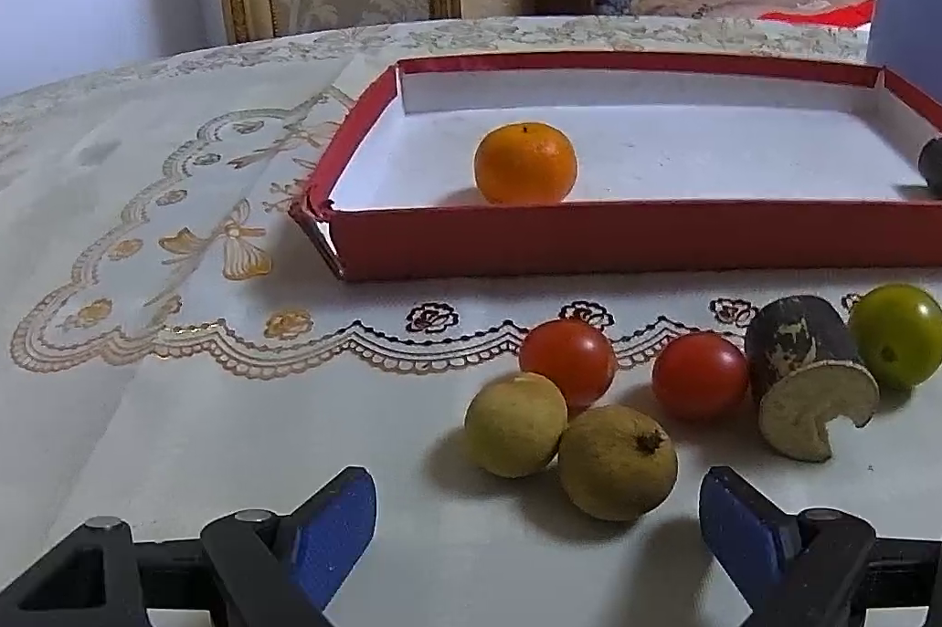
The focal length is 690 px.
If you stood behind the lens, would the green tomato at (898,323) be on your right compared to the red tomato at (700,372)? yes
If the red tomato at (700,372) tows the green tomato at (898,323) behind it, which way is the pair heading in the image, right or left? left
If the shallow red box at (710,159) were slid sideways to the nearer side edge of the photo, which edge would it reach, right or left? right
